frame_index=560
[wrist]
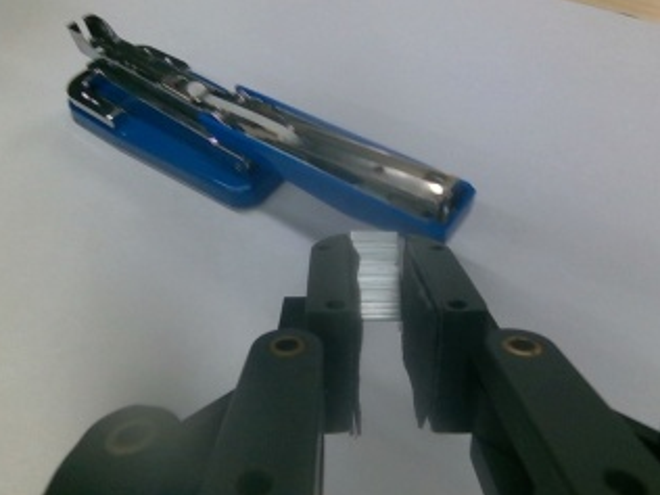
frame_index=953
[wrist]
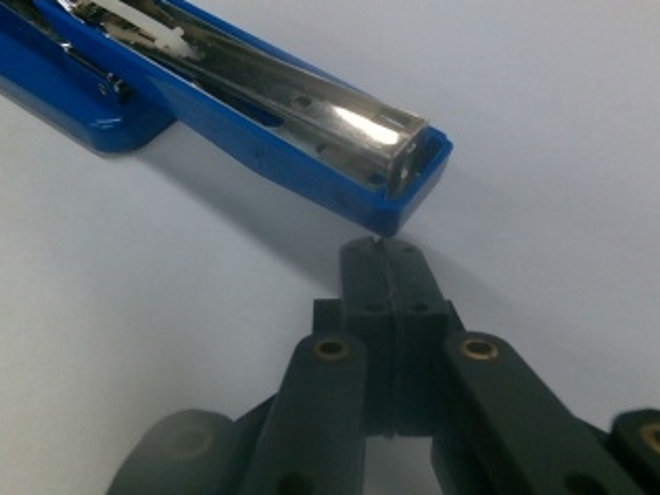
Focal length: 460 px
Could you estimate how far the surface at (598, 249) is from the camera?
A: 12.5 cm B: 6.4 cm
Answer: A
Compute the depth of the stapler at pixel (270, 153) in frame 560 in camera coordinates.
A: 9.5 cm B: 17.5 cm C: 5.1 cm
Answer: B
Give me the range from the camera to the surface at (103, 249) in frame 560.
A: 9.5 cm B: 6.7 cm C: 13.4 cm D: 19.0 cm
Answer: D
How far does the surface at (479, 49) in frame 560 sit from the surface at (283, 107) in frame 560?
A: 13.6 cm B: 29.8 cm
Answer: A
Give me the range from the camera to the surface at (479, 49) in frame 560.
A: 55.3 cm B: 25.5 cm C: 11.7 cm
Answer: B
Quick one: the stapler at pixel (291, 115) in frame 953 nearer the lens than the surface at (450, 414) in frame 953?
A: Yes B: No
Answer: B
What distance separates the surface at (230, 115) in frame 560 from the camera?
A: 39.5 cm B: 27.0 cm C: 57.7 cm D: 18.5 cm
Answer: D
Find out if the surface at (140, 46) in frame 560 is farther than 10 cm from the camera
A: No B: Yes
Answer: B
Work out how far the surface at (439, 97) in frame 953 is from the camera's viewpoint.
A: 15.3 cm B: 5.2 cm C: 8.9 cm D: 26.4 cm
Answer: A
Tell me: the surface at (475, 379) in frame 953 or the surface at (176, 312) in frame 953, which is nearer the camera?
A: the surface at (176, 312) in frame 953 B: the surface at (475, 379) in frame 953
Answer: B
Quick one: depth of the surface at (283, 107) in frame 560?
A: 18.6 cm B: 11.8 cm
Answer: A
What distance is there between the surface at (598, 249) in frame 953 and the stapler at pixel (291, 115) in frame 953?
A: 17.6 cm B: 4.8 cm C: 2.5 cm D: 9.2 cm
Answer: D
